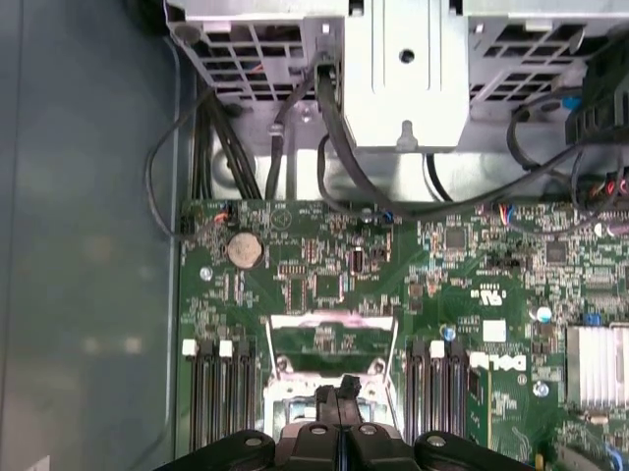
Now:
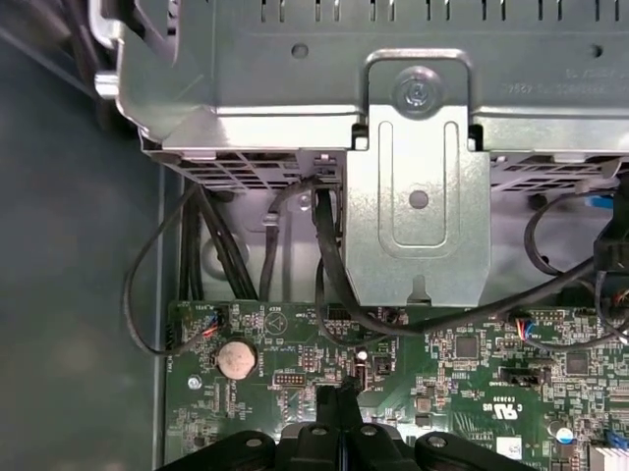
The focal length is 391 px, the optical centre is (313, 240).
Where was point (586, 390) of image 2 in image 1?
[564, 277]
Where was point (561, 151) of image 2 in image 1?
[532, 16]
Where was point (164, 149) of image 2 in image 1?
[186, 20]
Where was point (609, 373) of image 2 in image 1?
[585, 262]
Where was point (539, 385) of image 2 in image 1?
[521, 272]
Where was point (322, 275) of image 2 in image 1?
[323, 178]
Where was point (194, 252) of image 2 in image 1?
[205, 161]
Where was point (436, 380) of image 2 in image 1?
[428, 269]
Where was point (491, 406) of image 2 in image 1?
[478, 293]
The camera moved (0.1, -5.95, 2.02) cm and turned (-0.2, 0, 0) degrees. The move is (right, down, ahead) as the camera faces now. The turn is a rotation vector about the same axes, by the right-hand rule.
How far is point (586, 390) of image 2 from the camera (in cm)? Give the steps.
Same point in image 1: (564, 277)
Lens distortion: small
With the camera's turn undone = (564, 277) rotated by (0.2, 0, 0) degrees = (564, 276)
Shift in y = 276 − 390 = -114 px
Pixels from centre = 276 − 240 = 36 px
Depth = (focal length × move down − pixels from centre × move ahead) / shift = (391 × (-5.95) − 36 × 2.02) / (-114) = (-2326.45 − 72.72) / (-114) = -2399.17 / (-114) = 21.0 cm
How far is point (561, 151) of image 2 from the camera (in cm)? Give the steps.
Same point in image 1: (532, 16)
Lens distortion: small
With the camera's turn undone = (532, 16) rotated by (0.2, 0, 0) degrees = (532, 14)
Shift in y = 14 − 151 = -137 px
Pixels from centre = 14 − 240 = -226 px
Depth = (focal length × move down − pixels from centre × move ahead) / shift = (391 × (-5.95) − (-226) × 2.02) / (-137) = (-2326.45 − (-456.52)) / (-137) = -1869.93 / (-137) = 13.6 cm
